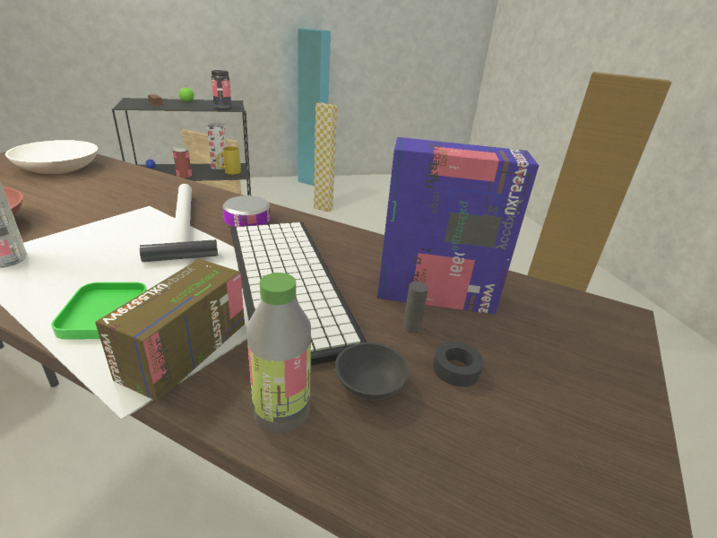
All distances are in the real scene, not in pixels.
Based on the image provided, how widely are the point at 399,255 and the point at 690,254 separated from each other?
2327 mm

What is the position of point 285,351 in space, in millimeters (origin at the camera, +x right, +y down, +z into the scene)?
(-62, 69, 360)

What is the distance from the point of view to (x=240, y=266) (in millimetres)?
639

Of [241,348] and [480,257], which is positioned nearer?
[241,348]

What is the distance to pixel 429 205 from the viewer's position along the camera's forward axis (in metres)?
0.536

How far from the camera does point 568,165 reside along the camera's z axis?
1723mm

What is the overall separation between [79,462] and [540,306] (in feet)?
4.856

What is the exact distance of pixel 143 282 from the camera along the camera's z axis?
60.6 cm

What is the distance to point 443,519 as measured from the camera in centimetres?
35.0

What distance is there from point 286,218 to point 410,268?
0.340 metres

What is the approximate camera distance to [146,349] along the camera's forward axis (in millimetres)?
394

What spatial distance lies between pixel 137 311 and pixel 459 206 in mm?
380

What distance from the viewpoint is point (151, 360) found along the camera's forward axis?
40.4cm

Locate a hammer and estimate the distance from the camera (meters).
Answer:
(180,237), 0.677 meters

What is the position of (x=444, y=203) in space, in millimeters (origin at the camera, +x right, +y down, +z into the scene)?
(107, -81, 532)

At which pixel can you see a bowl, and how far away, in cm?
(371, 370), 48.5 cm

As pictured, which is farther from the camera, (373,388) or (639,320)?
(639,320)

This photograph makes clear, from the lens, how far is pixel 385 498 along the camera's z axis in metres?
0.362

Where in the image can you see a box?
(453,221)

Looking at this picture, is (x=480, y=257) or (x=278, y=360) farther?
(x=480, y=257)
